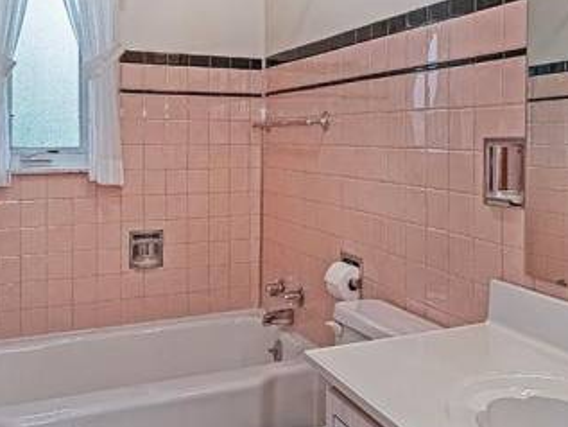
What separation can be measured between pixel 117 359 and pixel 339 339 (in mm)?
1160

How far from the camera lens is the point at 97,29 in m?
2.60

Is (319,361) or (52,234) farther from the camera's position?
(52,234)

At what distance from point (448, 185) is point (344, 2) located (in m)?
0.89

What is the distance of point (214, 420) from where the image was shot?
2239 millimetres

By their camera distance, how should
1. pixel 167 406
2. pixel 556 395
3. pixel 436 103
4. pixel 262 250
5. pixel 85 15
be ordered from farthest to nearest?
pixel 262 250 → pixel 85 15 → pixel 167 406 → pixel 436 103 → pixel 556 395

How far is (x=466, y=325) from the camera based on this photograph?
5.42 ft

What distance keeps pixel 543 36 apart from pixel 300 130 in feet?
4.27

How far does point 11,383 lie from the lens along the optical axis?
2566mm

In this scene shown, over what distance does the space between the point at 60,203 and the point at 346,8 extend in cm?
145

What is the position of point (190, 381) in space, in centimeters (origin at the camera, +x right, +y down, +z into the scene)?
(-33, 58, 227)

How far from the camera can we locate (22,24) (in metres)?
2.55

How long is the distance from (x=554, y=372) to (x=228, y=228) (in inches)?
74.7

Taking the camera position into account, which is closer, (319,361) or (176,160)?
(319,361)

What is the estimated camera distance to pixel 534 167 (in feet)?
4.87

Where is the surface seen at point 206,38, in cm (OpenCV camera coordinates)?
(-36, -81, 287)

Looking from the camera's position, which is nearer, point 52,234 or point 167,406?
point 167,406

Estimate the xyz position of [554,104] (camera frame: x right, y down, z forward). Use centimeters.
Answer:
(62, -25, 144)

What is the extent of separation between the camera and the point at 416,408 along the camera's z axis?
113 centimetres

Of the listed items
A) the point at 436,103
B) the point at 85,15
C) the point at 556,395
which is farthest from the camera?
the point at 85,15

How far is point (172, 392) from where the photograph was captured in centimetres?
219

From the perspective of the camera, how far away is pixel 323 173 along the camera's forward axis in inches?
96.3

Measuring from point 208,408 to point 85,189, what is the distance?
43.6 inches
